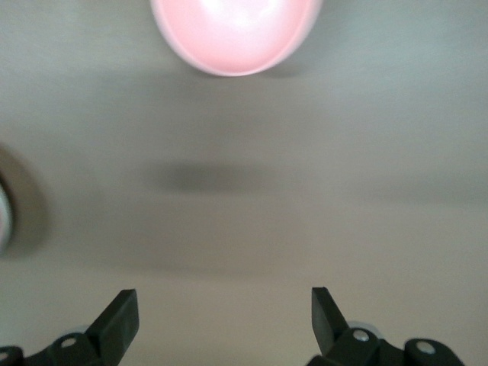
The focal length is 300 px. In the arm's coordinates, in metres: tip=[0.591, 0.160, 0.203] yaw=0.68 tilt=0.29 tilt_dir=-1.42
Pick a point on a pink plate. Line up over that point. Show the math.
Pink plate: at (224, 37)
Going straight down, the gripper lands at: (259, 173)
Offset right in the picture: about -0.035 m
Offset up in the picture: about 0.146 m
Picture right, in the arm's axes = (cos(yaw), sin(yaw)) = (cos(0.68), sin(0.68)) = (0.778, 0.629)
Picture up, in the arm's axes = (-sin(yaw), cos(yaw)) = (-0.629, 0.778)
Move = offset right * picture right + offset up * picture up = -0.035 * (0.778, 0.629) + 0.146 * (-0.629, 0.778) = (-0.119, 0.092) m
New position = tip + move = (0.591, 0.160) + (-0.119, 0.092) = (0.472, 0.252) m
Length of the move = sqrt((-0.119)^2 + 0.092^2) = 0.150 m
Lined up before moving (within 0.02 m)? 0.150 >= 0.02, so no
